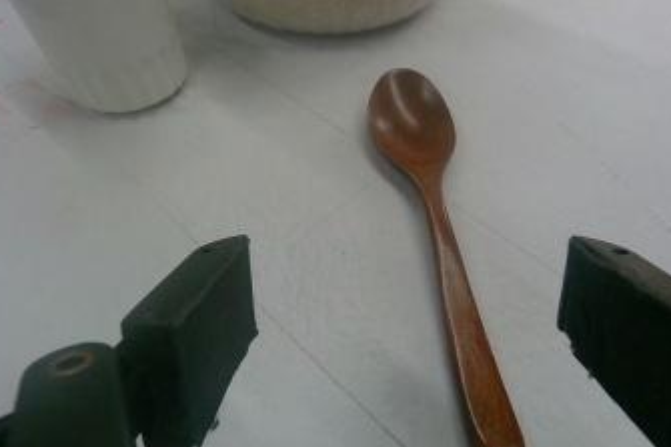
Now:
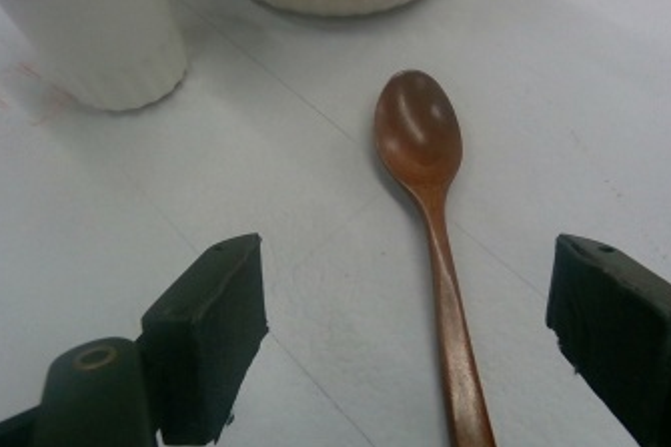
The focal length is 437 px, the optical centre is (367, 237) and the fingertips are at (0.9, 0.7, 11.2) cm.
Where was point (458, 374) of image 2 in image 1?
[466, 344]
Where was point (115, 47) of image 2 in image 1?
[118, 42]
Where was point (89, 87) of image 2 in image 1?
[90, 86]
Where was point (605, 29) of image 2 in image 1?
[583, 42]
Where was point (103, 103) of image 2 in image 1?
[103, 104]
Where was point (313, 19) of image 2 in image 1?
[308, 37]
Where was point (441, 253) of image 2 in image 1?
[441, 227]
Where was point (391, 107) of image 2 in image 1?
[384, 97]
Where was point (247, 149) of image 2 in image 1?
[243, 144]
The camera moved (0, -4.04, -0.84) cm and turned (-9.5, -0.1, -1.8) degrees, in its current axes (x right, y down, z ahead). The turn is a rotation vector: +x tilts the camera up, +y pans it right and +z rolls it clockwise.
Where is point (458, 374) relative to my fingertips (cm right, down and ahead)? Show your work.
Match in image 1: (466, 344)
Lens distortion: small
Corrected for the turn = (466, 344) rotated by (9.5, 0.1, 1.8) degrees = (462, 273)
Shift in y = 273 − 374 = -101 px
Pixels from centre = 273 − 237 = 36 px
Depth = (focal length × move down − pixels from centre × move ahead) ÷ shift = (437 × (-4.04) − 36 × (-0.84)) ÷ (-101) = (-1765.48 − (-30.24)) ÷ (-101) = -1735.24 ÷ (-101) = 17.2 cm
Right of the camera = (x − centre x) × depth ÷ focal length = (458 − 367) × 17.2 ÷ 437 = 3.6 cm
Down from the camera = (y − centre y) × depth ÷ focal length = (374 − 237) × 17.2 ÷ 437 = 5.4 cm
From the fingertips = (right, down, depth) − fingertips = (3.6, 5.4, 17.2) − (0.9, 0.7, 11.2) = (2.7, 4.7, 6.0) cm
Would the fingertips close on that exact spot? no
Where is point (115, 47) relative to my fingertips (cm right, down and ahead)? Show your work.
Match in image 1: (118, 42)
Lens distortion: small
Corrected for the turn = (118, 42) rotated by (9.5, 0.1, 1.8) degrees = (103, -61)
Shift in y = -61 − 47 = -108 px
Pixels from centre = -61 − 237 = -298 px
Depth = (focal length × move down − pixels from centre × move ahead) ÷ shift = (437 × (-4.04) − (-298) × (-0.84)) ÷ (-108) = (-1765.48 − 250.32) ÷ (-108) = -2015.8 ÷ (-108) = 18.7 cm
Right of the camera ≈ -10.9 cm
Down from the camera ≈ -8.3 cm
From the fingertips = (right, down, depth) − fingertips = (-10.9, -8.3, 18.7) − (0.9, 0.7, 11.2) = (-11.8, -9.0, 7.5) cm
Would the fingertips close on that exact spot? no
